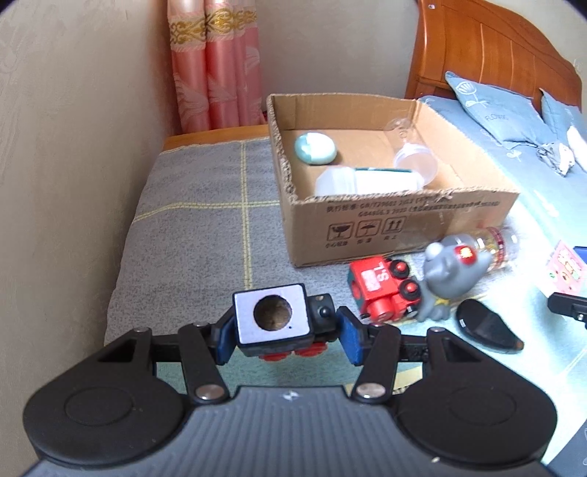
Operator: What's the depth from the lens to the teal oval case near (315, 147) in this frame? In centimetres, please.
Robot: 31.1 centimetres
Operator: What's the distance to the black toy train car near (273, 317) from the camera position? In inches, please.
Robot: 4.9 inches
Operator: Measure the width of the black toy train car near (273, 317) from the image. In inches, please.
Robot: 1.8 inches
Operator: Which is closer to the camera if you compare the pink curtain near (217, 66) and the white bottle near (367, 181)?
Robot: the white bottle
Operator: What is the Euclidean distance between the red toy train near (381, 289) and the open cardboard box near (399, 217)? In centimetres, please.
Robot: 6.2 centimetres
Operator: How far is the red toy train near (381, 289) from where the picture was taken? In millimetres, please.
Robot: 200 millimetres
